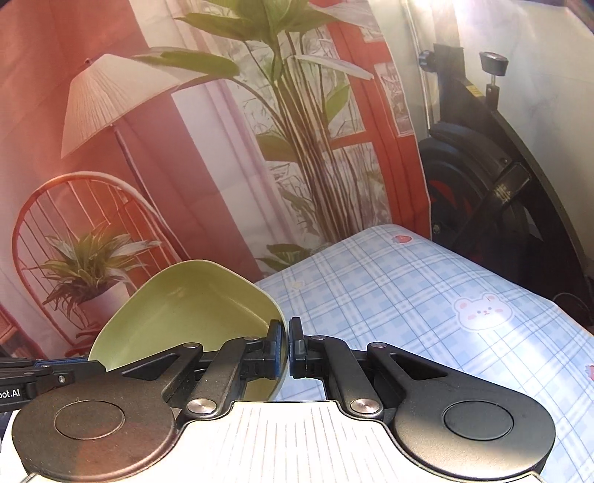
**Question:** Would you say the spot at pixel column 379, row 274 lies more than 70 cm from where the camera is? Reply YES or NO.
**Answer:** NO

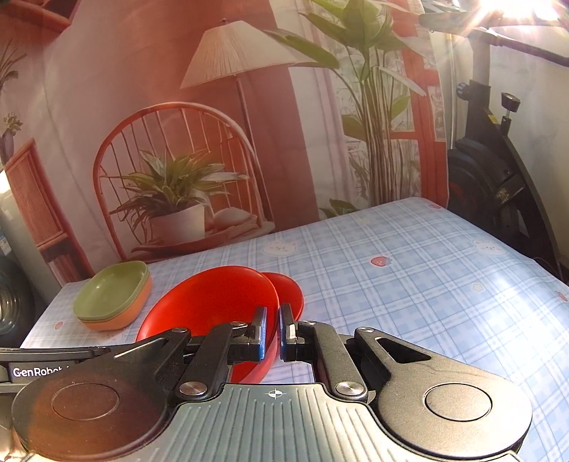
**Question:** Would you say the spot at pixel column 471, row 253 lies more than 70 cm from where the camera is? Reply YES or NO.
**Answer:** NO

